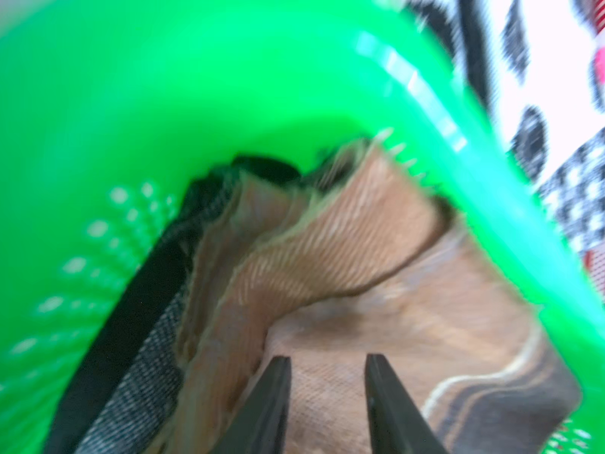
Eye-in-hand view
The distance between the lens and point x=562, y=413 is 7.5 in.
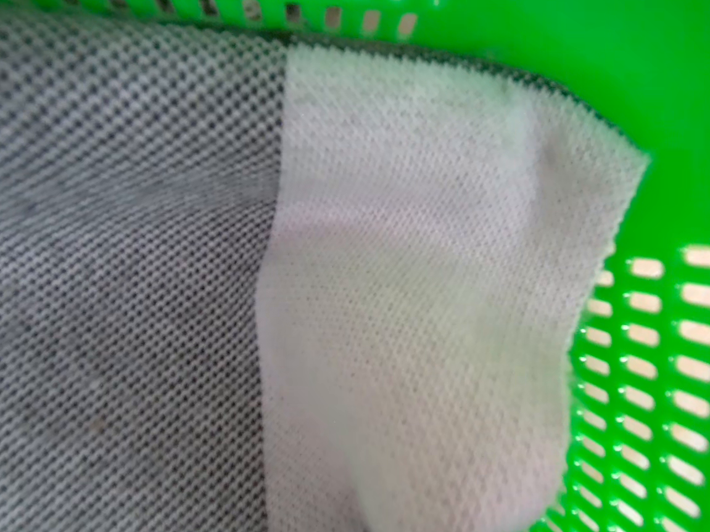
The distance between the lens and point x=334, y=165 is 3.5 in.
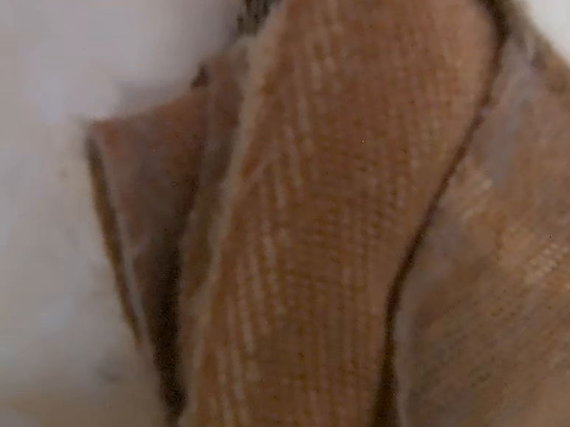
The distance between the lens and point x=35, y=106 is 3.0 in.
